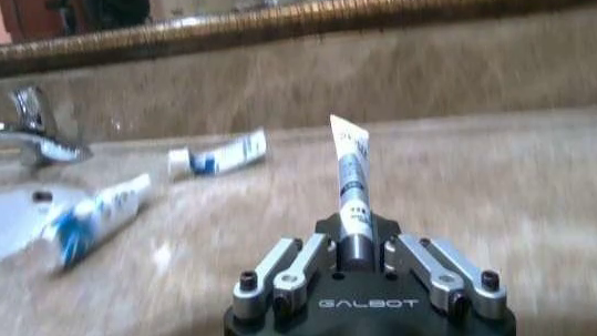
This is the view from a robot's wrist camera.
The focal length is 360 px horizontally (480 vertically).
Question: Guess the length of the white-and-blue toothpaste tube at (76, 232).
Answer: Probably 0.140 meters.

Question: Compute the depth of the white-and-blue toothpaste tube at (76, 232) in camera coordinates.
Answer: About 0.389 meters from the camera.

